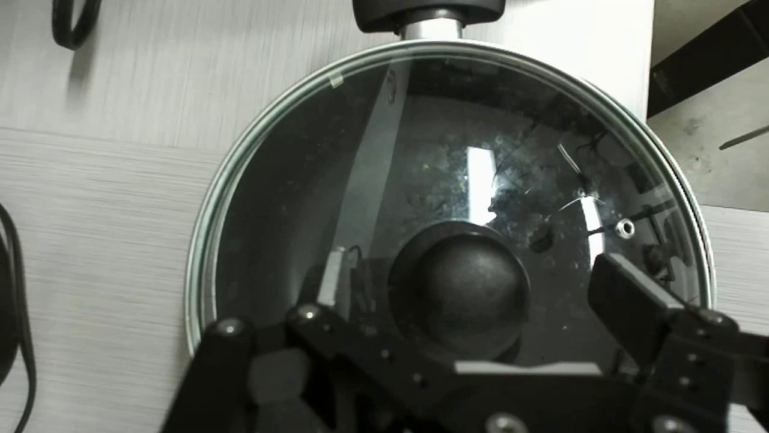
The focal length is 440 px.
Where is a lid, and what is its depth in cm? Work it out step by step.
Location: (301, 199)
Edges: (223, 167), (703, 235)
Apparent size = sqrt((703 - 223)^2 + (235 - 167)^2) = 485 px
True size: about 23.4 cm
Depth = focal length * true size / apparent size = 440 * 23.4 / 485 = 21.2 cm
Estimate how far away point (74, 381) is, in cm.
32.9
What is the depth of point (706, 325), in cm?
11.2
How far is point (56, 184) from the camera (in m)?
0.340
